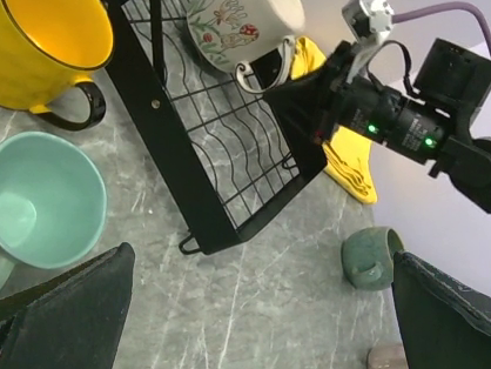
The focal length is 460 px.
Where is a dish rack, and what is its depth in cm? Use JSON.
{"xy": [233, 161], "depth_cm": 59.4}
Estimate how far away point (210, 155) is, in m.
0.561
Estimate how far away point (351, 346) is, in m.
0.717
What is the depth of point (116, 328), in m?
0.136
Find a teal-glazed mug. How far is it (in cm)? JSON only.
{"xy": [369, 249], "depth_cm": 74.2}
